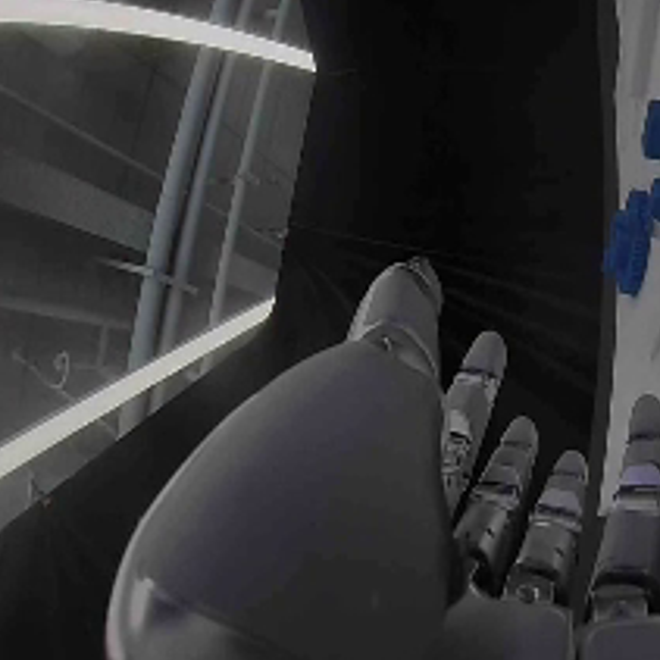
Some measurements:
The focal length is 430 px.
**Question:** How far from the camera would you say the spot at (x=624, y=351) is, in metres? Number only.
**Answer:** 0.23

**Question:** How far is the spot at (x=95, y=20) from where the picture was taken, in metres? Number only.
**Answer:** 1.22

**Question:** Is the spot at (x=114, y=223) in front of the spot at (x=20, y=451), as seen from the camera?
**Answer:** No

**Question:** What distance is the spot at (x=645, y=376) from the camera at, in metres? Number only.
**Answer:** 0.18

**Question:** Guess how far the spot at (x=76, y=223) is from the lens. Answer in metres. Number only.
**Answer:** 1.87

